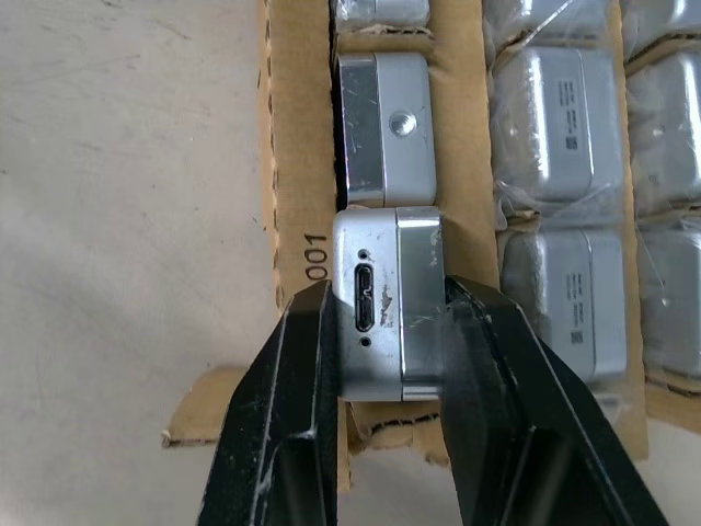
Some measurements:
Compute the depth of the surface at column 636, row 309 in camera coordinates. Tell me briefly.
Answer:
About 4.2 in from the camera.
Distance between the surface at column 544, row 298 and the surface at column 114, row 123 please
Tell me briefly.
Answer:
It's about 4.8 in.
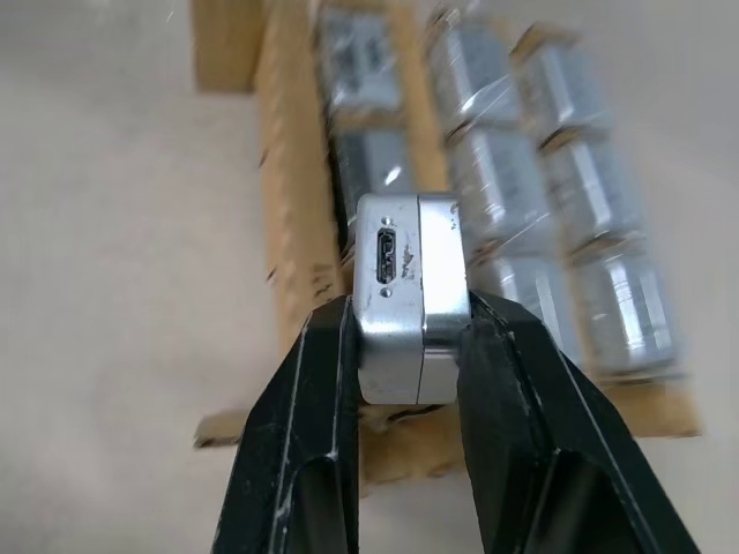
Compute the depth of the surface at column 627, row 330 in camera coordinates. Tell me briefly.
Answer:
About 5.9 in from the camera.
Distance between the surface at column 412, row 249 and the surface at column 625, row 292 please
Tell me briefly.
Answer:
It's about 4.0 in.
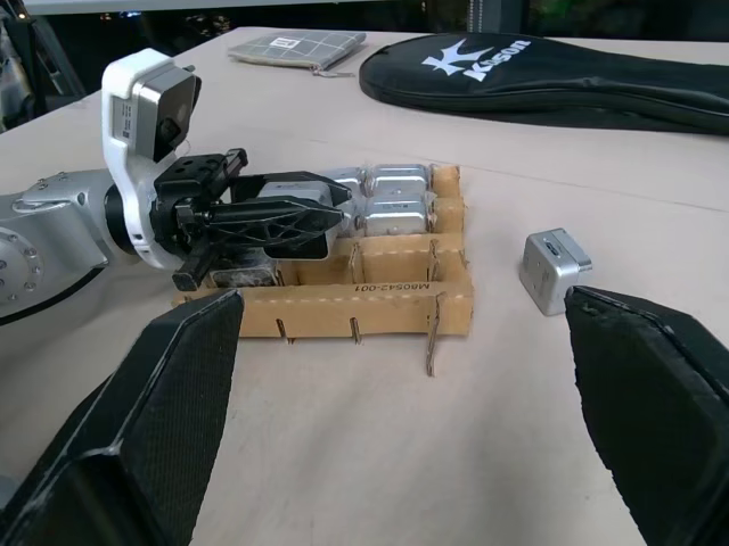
Compute the depth of the surface at column 261, row 362 in camera coordinates. Tell me briefly.
Answer:
About 10.5 in from the camera.
Distance between the surface at column 261, row 362 and the surface at column 501, row 367 please
Tell me briefly.
Answer:
It's about 5.4 in.
